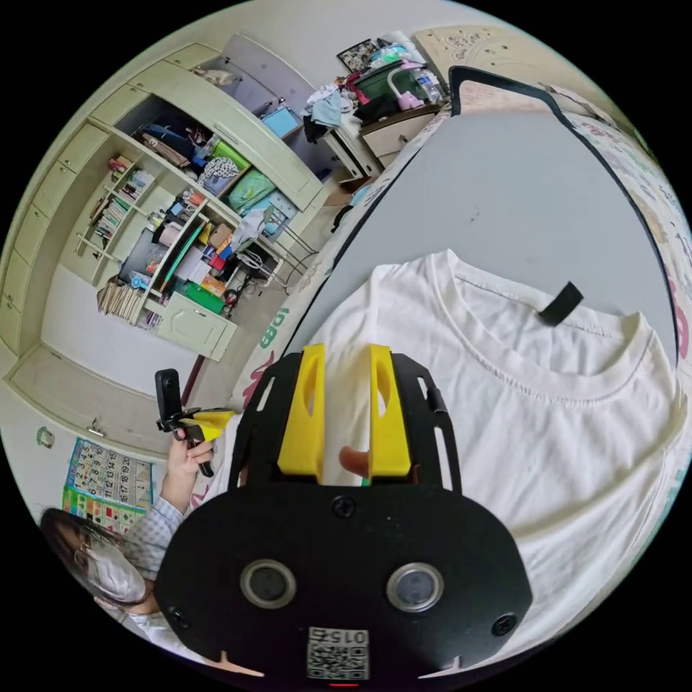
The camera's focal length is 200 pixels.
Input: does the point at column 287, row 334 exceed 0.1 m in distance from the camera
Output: Yes
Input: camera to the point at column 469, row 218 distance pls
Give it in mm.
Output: 213 mm
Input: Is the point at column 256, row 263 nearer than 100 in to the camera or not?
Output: Yes
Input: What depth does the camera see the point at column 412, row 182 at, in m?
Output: 0.328 m
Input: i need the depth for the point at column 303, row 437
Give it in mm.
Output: 68 mm
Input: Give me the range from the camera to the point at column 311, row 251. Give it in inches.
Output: 61.7 in
